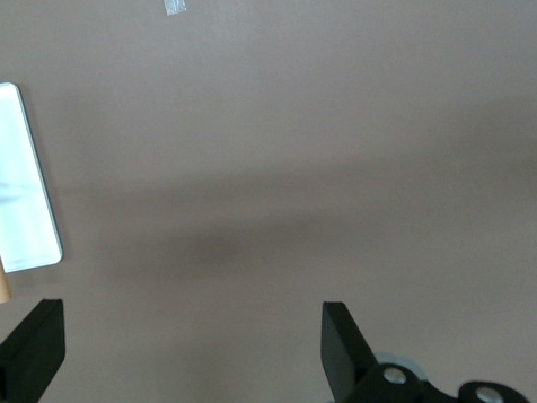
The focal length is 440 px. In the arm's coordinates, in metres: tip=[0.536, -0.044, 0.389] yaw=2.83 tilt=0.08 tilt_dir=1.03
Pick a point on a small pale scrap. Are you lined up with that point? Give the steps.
Small pale scrap: pixel (175, 3)
Spot straight below the gripper: (220, 141)
Offset right in the image ≈ -0.051 m
Offset up in the image ≈ 0.169 m
Image right, in the arm's axes = (cos(yaw), sin(yaw)) = (cos(2.83), sin(2.83)) = (-0.952, 0.307)
Image up, in the arm's axes = (-sin(yaw), cos(yaw)) = (-0.307, -0.952)
Move = offset right × image right + offset up × image up = -0.051 × (-0.952, 0.307) + 0.169 × (-0.307, -0.952) = (-0.003, -0.177) m
Goal = tip + move = (0.536, -0.044) + (-0.003, -0.177) = (0.533, -0.221) m
Distance to move = √((-0.003)² + (-0.177)²) = 0.177 m
Lined up (within 0.02 m)? 0.177 ≥ 0.02, so no
